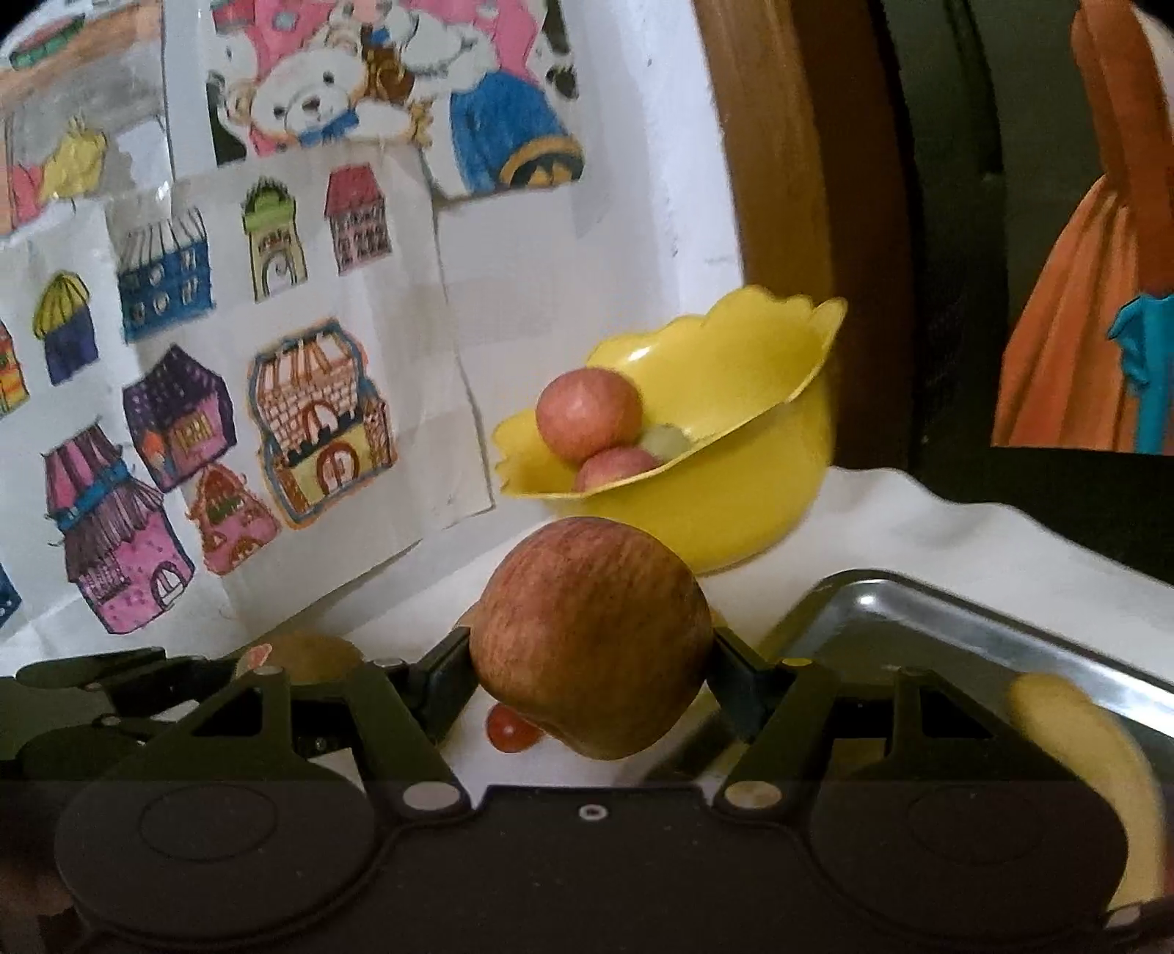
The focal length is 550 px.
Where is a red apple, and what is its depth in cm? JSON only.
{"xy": [591, 632], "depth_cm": 10.6}
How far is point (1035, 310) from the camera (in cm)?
43.1
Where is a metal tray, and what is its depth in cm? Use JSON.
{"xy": [918, 610], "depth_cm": 24.2}
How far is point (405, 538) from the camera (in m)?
0.338
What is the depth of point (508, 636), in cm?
10.7
